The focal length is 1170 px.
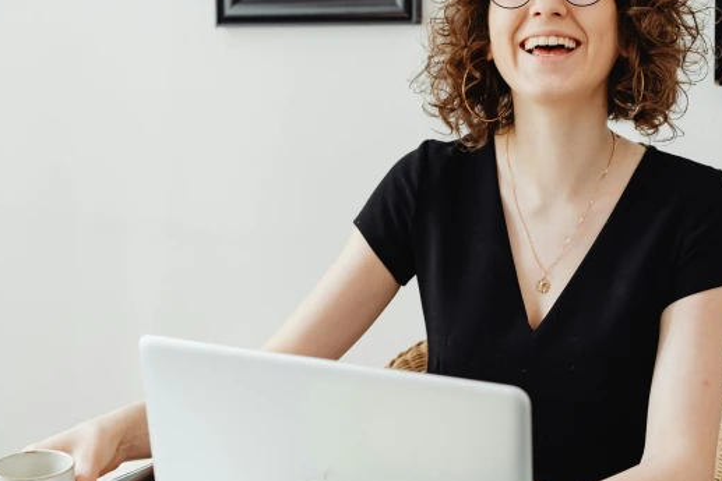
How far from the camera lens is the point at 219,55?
2.10m

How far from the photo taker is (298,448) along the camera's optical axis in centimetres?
90

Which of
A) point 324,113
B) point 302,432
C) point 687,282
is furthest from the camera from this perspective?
point 324,113

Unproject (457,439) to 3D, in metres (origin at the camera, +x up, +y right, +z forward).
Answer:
(-0.14, 0.07, 0.84)

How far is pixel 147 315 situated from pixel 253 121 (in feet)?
1.48

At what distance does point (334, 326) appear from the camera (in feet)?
5.19

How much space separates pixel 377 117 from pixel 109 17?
58cm

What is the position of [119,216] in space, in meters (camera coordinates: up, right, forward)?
(0.05, -0.47, 2.25)

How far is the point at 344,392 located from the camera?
0.86 metres

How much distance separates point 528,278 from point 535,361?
114 mm

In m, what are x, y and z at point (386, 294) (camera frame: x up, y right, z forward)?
(-0.08, 0.03, 1.63)

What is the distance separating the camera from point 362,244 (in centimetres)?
162

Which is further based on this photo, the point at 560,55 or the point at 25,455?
the point at 560,55

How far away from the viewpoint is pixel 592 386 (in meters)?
1.45

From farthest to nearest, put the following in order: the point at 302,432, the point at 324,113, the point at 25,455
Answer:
the point at 324,113, the point at 25,455, the point at 302,432

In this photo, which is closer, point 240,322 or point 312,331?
point 312,331

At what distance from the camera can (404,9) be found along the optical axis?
1.92 metres

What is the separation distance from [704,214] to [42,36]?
4.50ft

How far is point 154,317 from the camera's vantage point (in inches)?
88.4

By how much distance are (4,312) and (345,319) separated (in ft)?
3.57

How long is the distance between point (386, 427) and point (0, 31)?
5.62 ft

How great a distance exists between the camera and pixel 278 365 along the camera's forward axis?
0.89 m
